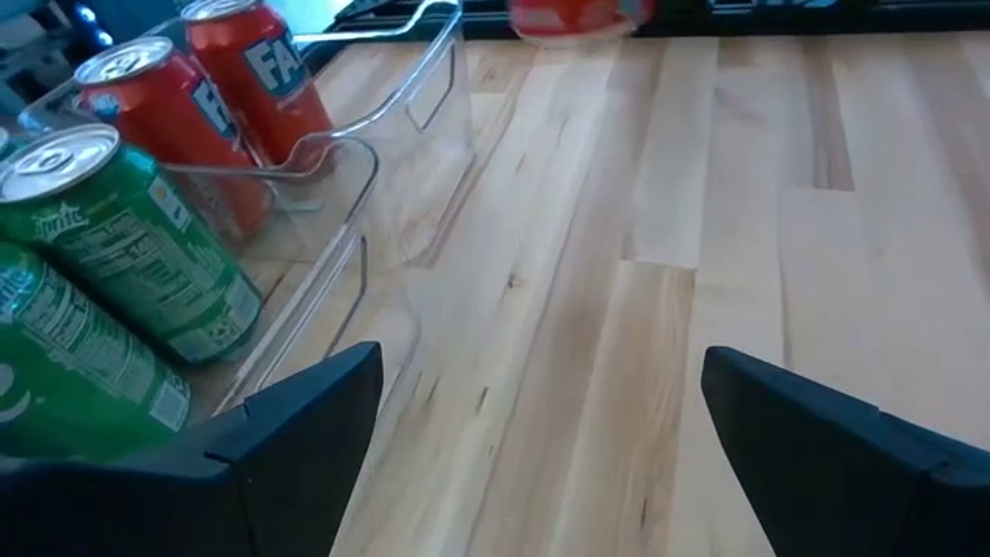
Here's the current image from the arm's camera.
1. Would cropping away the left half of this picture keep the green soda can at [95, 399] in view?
no
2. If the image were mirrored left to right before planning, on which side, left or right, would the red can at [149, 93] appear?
right
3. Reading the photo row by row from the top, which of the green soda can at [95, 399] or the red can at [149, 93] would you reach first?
the red can
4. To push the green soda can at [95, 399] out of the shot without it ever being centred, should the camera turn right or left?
right
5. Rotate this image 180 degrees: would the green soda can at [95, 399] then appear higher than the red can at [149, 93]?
yes
